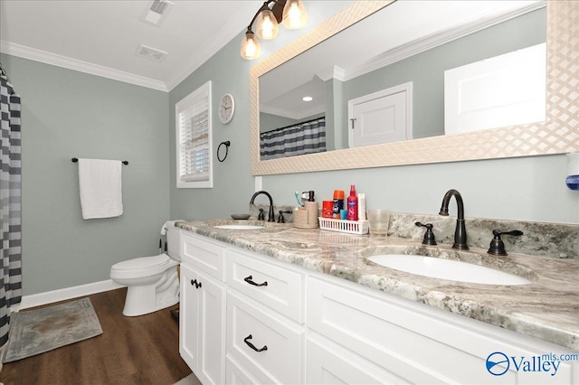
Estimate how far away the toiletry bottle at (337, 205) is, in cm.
133.7
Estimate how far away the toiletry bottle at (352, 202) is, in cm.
126.0
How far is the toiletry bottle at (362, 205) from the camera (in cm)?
123.1
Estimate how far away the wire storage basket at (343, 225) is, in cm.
126.6
